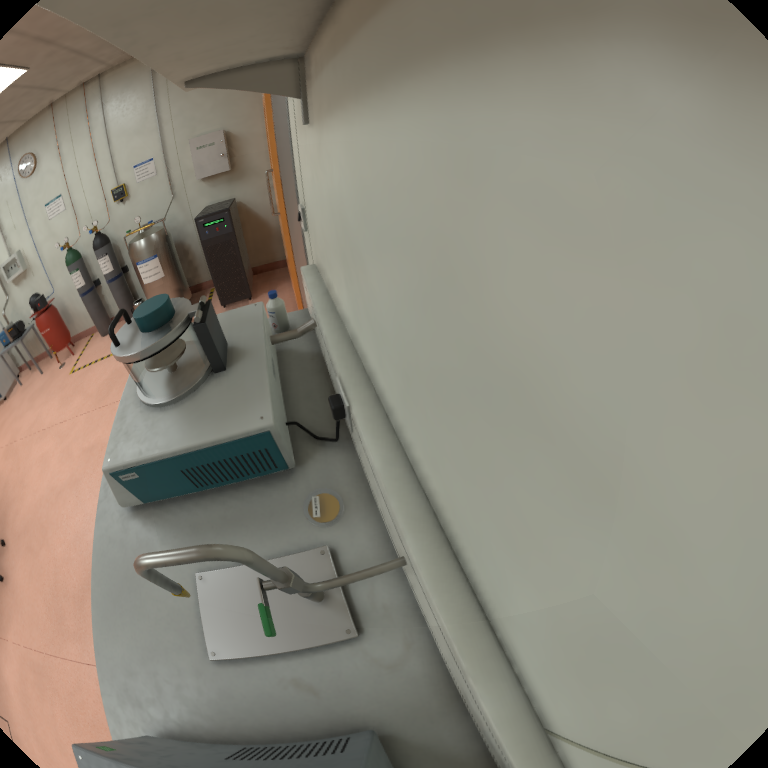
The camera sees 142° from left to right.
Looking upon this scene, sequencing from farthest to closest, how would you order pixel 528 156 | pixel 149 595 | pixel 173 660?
pixel 149 595 > pixel 173 660 > pixel 528 156

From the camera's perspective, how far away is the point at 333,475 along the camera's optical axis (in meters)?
0.555

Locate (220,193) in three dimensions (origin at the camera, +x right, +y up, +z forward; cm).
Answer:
(-172.6, 201.1, 253.4)

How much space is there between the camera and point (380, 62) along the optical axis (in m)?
0.151

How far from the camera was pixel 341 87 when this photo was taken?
0.243m

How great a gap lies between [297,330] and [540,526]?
2.256 feet

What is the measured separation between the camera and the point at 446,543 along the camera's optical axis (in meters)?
0.322

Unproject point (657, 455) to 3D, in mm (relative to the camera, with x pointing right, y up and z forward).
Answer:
(93, -24, 75)

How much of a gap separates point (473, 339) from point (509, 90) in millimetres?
138

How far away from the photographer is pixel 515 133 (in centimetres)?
9.0

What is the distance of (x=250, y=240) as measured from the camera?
9.940ft

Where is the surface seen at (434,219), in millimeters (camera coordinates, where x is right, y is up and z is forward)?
(32, 105, 178)

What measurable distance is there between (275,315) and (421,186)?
739 mm

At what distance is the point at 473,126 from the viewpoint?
110 mm

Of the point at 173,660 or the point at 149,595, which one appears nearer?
the point at 173,660

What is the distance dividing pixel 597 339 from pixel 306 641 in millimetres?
497

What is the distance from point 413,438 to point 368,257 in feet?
0.724

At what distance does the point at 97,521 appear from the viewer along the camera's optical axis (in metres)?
0.438

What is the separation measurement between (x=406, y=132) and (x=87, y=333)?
4716mm

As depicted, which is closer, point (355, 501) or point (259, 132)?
point (355, 501)

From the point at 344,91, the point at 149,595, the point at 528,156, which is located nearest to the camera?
the point at 528,156

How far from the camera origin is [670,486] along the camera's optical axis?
0.069 m

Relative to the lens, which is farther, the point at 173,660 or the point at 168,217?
the point at 168,217
